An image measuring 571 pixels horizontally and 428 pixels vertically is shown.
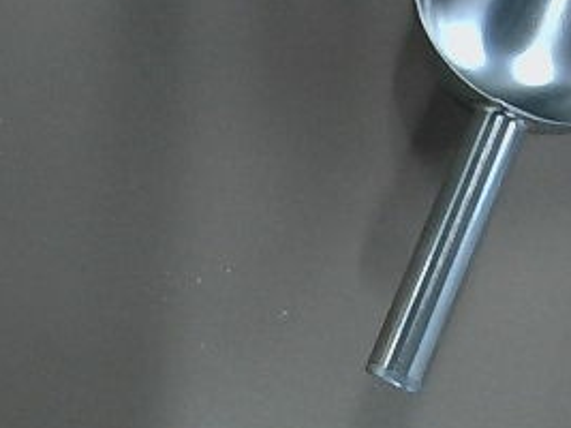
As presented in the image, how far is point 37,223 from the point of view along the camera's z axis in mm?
360

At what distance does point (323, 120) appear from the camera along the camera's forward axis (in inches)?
14.29

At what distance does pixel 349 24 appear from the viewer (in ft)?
1.191

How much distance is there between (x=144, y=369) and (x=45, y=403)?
0.038m

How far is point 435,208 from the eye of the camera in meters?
0.322

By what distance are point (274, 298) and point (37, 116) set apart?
11.0cm

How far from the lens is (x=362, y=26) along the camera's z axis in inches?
14.30

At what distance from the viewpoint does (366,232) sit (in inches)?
14.33

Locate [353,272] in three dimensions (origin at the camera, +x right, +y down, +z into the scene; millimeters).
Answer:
(25, 21, 364)

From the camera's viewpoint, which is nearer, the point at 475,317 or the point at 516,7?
the point at 516,7

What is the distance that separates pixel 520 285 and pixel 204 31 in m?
0.149

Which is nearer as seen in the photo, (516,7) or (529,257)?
(516,7)

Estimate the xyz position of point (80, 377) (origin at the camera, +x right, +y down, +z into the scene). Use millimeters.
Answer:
(-75, 60, 361)

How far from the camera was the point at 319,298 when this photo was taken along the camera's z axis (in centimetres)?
36.4

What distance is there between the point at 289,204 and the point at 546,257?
3.75 inches

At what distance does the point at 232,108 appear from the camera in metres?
0.362

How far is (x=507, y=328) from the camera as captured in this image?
1.202 feet

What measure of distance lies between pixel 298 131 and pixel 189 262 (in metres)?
0.062

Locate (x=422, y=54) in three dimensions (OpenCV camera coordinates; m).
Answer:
(0.050, -0.059, 0.364)

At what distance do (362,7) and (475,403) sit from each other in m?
0.150
